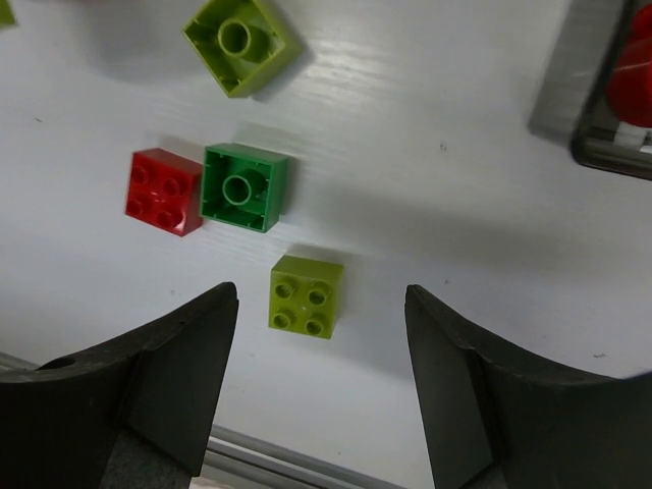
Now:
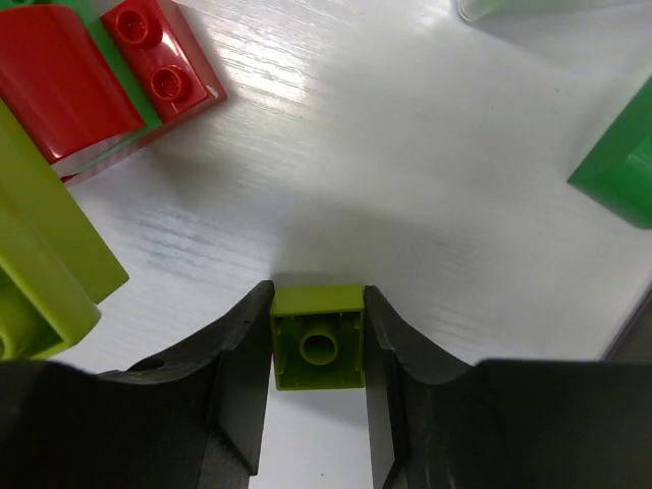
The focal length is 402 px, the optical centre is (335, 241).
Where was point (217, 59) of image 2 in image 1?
out of view
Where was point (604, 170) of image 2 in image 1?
out of view
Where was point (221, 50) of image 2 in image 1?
out of view
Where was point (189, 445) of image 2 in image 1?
on the gripper
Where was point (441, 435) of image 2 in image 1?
on the gripper
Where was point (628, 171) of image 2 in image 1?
out of view
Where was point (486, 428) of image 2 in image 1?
on the gripper
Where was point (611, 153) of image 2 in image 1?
out of view
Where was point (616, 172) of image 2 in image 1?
out of view
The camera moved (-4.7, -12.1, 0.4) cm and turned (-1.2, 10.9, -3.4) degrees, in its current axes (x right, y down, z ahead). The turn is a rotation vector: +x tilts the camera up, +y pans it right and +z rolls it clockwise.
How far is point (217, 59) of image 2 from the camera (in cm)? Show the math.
Match in image 1: out of view, so can't triangulate
Depth by eye ≈ 12.7 cm
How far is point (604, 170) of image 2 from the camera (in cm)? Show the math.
Match in image 1: out of view, so can't triangulate
Depth by eye ≈ 12.2 cm
